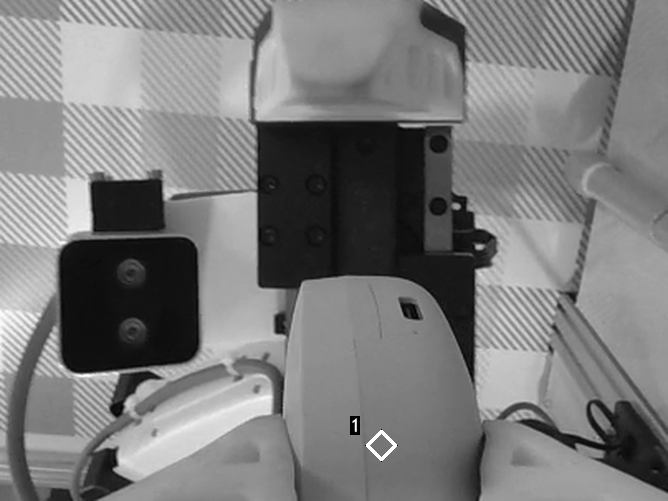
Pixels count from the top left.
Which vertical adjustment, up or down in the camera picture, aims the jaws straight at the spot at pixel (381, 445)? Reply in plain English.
I'd say up.
